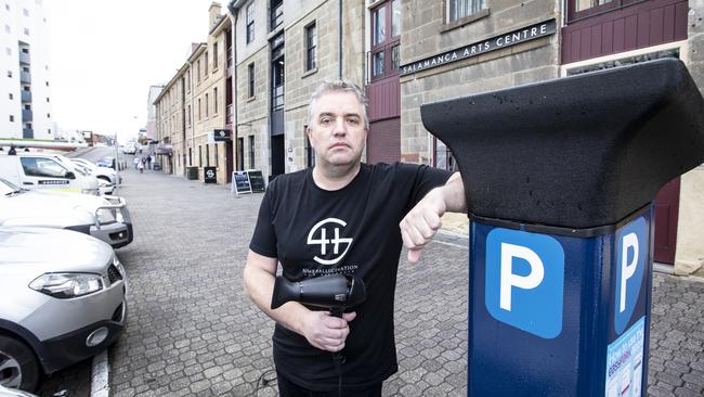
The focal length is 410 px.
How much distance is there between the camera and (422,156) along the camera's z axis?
907 centimetres

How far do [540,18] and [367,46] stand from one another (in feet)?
17.5

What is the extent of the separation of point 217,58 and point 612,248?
2802cm

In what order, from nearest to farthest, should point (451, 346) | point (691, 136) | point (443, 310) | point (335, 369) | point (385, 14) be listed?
point (691, 136) → point (335, 369) → point (451, 346) → point (443, 310) → point (385, 14)

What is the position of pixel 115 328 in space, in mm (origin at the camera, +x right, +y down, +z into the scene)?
(-1909, 1044, 3342)

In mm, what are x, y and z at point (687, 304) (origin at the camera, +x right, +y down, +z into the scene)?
(3597, 1133, 4445)

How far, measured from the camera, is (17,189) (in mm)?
6004

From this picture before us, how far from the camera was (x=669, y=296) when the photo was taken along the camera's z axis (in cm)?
468

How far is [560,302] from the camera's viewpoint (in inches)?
38.2

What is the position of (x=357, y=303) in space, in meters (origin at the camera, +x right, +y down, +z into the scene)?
(0.02, 0.36, 1.43)

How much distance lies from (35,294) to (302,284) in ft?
8.15

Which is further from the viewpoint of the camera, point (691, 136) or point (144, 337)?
point (144, 337)

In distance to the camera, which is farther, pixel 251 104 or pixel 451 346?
pixel 251 104

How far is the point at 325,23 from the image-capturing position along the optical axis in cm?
1291

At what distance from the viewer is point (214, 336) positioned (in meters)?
3.95

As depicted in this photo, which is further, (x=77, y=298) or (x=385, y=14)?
(x=385, y=14)

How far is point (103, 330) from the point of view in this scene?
127 inches

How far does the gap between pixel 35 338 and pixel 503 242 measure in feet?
10.4

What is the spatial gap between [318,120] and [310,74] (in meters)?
12.9

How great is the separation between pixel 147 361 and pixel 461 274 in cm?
400

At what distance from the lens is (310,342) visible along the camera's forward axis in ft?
5.10

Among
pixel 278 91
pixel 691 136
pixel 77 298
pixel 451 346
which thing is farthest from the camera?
pixel 278 91

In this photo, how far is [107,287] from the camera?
3.32m
